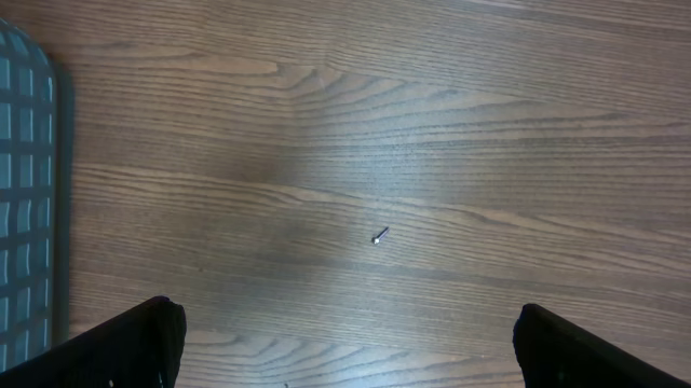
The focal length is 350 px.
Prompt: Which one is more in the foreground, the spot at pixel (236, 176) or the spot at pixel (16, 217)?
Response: The spot at pixel (16, 217).

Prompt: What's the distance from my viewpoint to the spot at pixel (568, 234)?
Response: About 38.0 cm from the camera.

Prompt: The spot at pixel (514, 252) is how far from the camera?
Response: 37.8 cm, roughly.

